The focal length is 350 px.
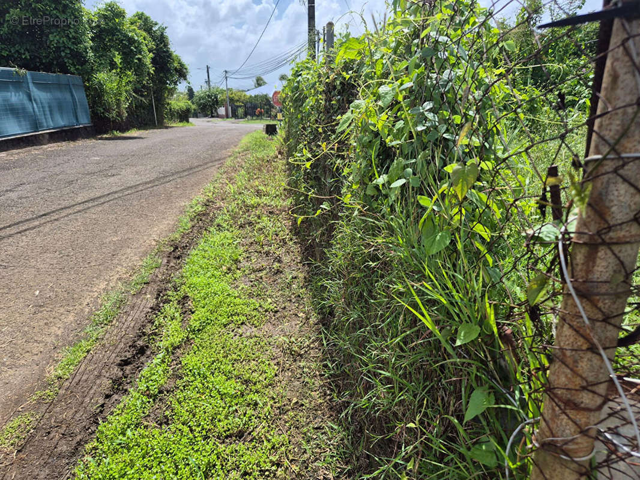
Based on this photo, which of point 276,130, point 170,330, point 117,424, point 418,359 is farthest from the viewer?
point 276,130

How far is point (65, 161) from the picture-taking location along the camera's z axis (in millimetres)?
7633

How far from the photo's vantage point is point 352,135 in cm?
247

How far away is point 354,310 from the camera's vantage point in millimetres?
2102

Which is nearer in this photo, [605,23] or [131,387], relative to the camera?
[605,23]

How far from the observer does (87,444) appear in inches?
68.6

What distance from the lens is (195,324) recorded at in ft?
8.46

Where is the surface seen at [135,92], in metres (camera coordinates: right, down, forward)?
(-9.40, -7.50, 17.88)

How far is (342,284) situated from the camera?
2363 mm

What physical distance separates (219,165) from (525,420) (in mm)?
7588

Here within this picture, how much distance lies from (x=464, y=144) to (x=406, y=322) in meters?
0.80

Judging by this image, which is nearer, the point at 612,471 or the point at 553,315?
the point at 612,471

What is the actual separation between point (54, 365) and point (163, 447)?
0.99 m

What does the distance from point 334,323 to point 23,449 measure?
1757mm

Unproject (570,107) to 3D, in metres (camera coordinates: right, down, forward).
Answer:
(2.43, -1.29, 3.42)

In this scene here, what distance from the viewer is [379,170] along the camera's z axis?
2.00 metres

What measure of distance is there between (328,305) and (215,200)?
3090 mm

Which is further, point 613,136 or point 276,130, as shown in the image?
point 276,130

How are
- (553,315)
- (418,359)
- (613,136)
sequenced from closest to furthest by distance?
(613,136) → (553,315) → (418,359)

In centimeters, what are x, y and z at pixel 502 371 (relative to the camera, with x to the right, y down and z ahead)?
(61, 44, 117)

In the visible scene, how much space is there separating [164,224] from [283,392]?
9.75 feet

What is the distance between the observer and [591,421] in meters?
0.72

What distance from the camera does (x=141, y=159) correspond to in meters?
8.05
